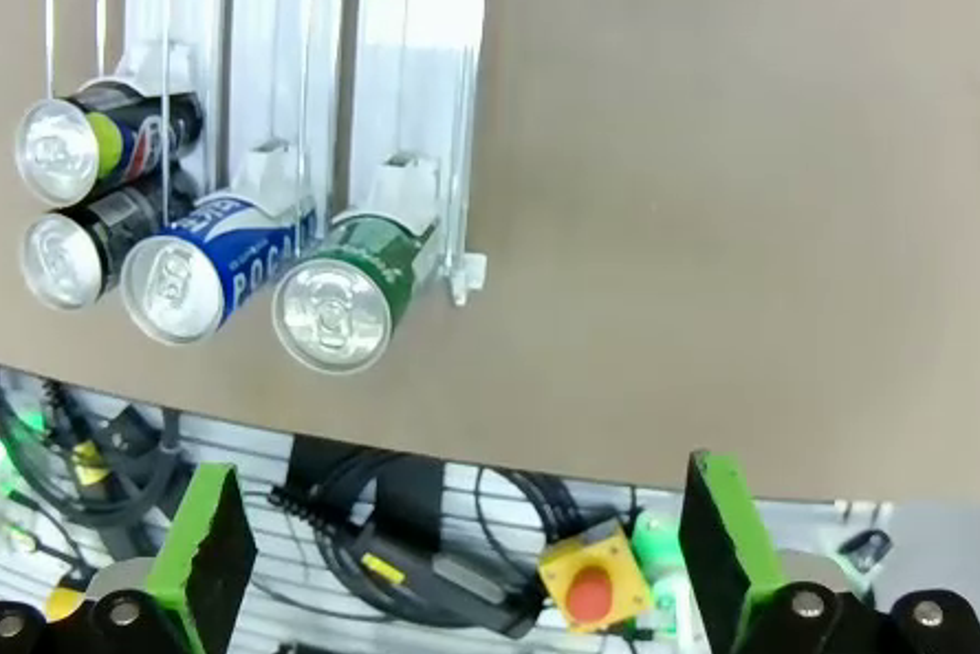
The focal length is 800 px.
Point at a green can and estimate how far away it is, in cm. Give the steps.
Position in the image: (342, 302)
Endpoints: (304, 260), (402, 316)
Size in the image = √((402 − 304)² + (316 − 260)²) = 113 px
Real size ≈ 4.7 cm
Depth = focal length × real size / size in the image = 800 × 4.7 / 113 = 33.3 cm
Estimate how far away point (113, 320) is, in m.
0.511
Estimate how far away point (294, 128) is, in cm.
44.9
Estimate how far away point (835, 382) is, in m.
0.458
